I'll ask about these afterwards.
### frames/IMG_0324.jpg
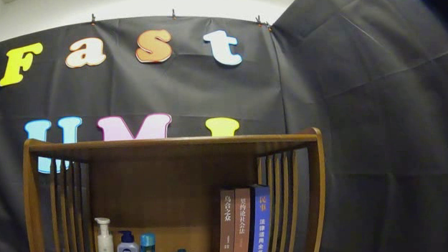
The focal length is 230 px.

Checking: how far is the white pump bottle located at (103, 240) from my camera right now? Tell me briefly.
Somewhere near 498mm.
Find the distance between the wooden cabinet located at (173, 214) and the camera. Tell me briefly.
Roughly 683mm.
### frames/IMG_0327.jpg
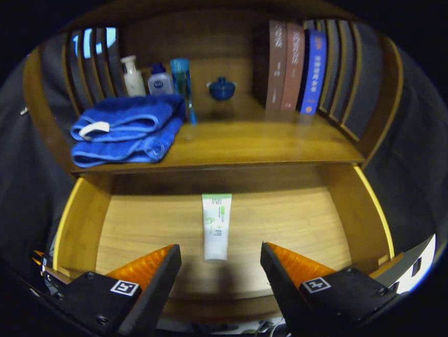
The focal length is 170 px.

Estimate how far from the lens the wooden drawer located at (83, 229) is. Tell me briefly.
That's 193mm.
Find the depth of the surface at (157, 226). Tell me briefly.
Approximately 262mm.
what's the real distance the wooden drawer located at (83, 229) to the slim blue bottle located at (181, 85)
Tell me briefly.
Somewhere around 375mm.
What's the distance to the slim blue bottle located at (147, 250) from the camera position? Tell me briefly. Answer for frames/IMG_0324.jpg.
Around 513mm.
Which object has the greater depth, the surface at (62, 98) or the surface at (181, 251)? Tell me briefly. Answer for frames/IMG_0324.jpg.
The surface at (62, 98) is more distant.
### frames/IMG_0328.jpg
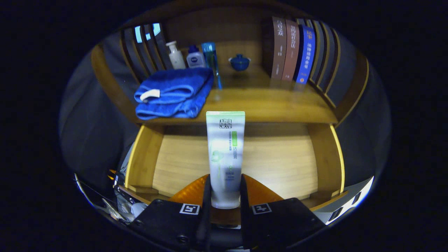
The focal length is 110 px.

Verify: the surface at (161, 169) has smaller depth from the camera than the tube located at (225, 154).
no
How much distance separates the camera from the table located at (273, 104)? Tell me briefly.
Roughly 228mm.
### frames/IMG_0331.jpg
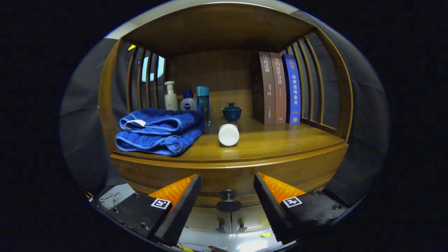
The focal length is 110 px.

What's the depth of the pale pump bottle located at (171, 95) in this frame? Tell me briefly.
Depth: 334mm.
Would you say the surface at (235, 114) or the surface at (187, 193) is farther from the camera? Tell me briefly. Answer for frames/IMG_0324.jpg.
The farther one is the surface at (235, 114).
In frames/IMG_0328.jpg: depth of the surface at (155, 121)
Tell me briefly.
It's roughly 231mm from the lens.
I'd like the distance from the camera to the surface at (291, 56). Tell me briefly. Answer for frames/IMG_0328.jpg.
Somewhere near 199mm.
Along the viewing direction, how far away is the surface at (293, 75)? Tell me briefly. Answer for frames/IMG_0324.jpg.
Its depth is about 1237mm.
